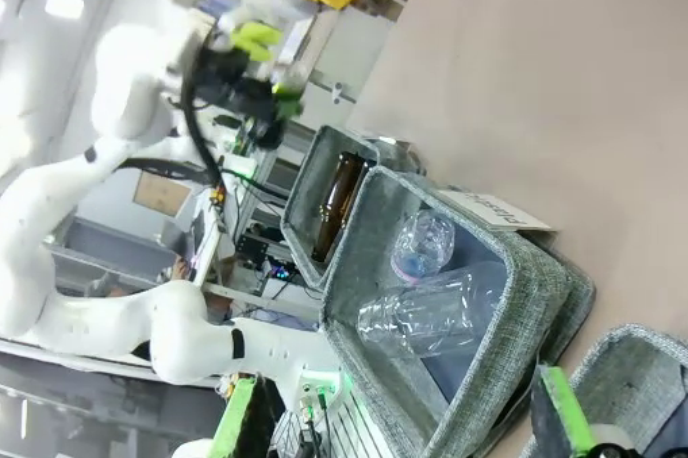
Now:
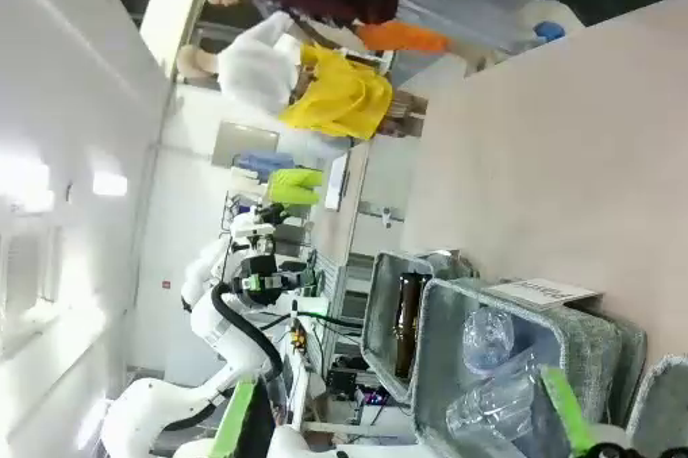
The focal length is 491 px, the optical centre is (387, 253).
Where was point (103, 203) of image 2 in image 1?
[53, 23]
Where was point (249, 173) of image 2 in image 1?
[207, 18]
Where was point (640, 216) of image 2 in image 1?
[622, 165]
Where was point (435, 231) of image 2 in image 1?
[389, 117]
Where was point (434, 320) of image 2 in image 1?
[368, 210]
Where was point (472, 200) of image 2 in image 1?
[437, 95]
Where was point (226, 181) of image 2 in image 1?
[182, 21]
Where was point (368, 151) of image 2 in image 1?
[335, 21]
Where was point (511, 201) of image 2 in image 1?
[480, 108]
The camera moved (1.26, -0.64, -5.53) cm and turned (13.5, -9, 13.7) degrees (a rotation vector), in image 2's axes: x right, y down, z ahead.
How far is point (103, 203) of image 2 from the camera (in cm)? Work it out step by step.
Same point in image 1: (53, 23)
Lens distortion: too large to triangulate
Depth by eye ≈ 357.5 cm
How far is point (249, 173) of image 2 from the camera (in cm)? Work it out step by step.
Same point in image 1: (207, 18)
Lens distortion: too large to triangulate
Depth by eye ≈ 495.6 cm
